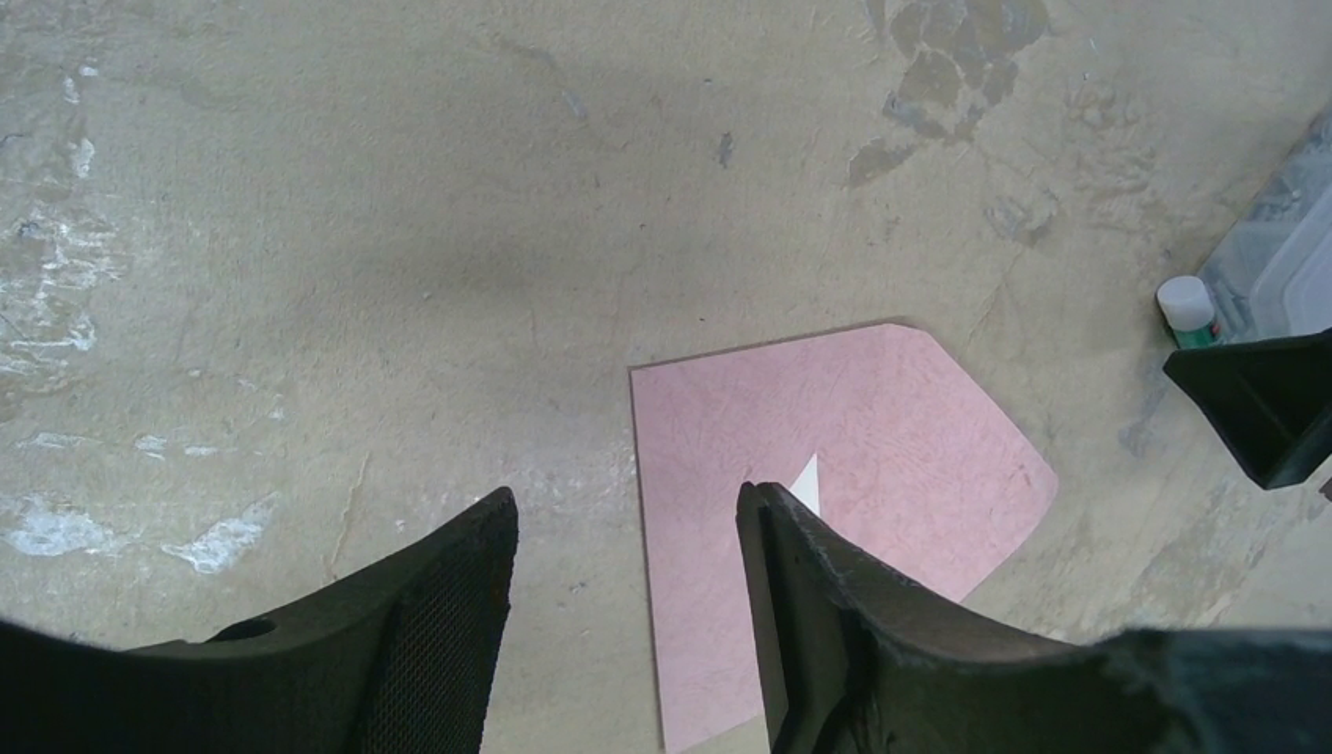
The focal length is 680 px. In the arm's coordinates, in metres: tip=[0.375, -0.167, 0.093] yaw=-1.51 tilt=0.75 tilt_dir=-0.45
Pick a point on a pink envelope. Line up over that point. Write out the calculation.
Pink envelope: at (844, 415)
Going straight down, the gripper lands at: (546, 411)
Offset right in the picture ≈ 0.121 m
Offset up in the picture ≈ -0.013 m
Picture right, in the arm's axes = (cos(yaw), sin(yaw)) = (cos(-1.51), sin(-1.51)) = (0.061, -0.998)
Picture up, in the arm's axes = (-sin(yaw), cos(yaw)) = (0.998, 0.061)
Move = offset right · picture right + offset up · picture up = 0.121 · (0.061, -0.998) + (-0.013) · (0.998, 0.061) = (-0.006, -0.122) m
Goal = tip + move = (0.375, -0.167) + (-0.006, -0.122) = (0.369, -0.289) m
Length of the move = √((-0.006)² + (-0.122)²) = 0.122 m
Lined up before moving (within 0.02 m)? 0.122 ≥ 0.02, so no
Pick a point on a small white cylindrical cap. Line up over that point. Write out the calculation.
Small white cylindrical cap: at (1181, 294)
Going straight down, the gripper lands at: (546, 411)
Offset right in the picture ≈ 0.340 m
Offset up in the picture ≈ 0.030 m
Picture right, in the arm's axes = (cos(yaw), sin(yaw)) = (cos(-1.51), sin(-1.51)) = (0.061, -0.998)
Picture up, in the arm's axes = (-sin(yaw), cos(yaw)) = (0.998, 0.061)
Move = offset right · picture right + offset up · picture up = 0.340 · (0.061, -0.998) + 0.030 · (0.998, 0.061) = (0.051, -0.337) m
Goal = tip + move = (0.375, -0.167) + (0.051, -0.337) = (0.426, -0.504) m
Length of the move = √(0.051² + (-0.337)²) = 0.341 m
Lined up before moving (within 0.02 m)? 0.341 ≥ 0.02, so no
